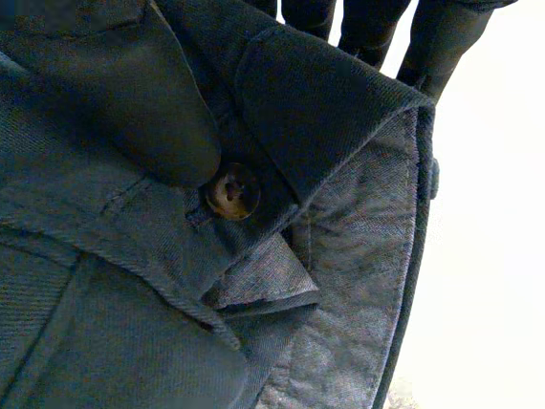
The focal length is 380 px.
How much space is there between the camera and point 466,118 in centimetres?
60.3

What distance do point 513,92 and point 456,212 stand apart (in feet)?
0.664

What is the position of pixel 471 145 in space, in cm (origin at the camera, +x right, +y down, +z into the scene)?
(31.7, -9.4, 60.9)

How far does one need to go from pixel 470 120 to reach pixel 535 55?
12.2 cm

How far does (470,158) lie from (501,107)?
8.7 centimetres

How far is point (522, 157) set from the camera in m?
0.595

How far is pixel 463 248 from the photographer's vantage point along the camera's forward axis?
1.817 ft

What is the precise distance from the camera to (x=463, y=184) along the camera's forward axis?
612 millimetres

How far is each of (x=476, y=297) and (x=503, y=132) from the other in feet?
0.849

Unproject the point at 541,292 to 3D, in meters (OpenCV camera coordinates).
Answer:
(0.367, 0.121, 0.529)

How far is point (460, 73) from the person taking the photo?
59.3 centimetres

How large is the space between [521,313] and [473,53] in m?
0.387

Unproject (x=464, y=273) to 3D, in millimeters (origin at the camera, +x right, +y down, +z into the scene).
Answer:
(273, 99, 550)

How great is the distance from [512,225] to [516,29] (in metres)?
0.291

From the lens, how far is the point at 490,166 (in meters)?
0.607

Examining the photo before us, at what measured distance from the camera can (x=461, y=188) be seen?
24.12 inches

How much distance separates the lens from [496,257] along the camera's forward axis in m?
0.546

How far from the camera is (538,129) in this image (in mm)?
582
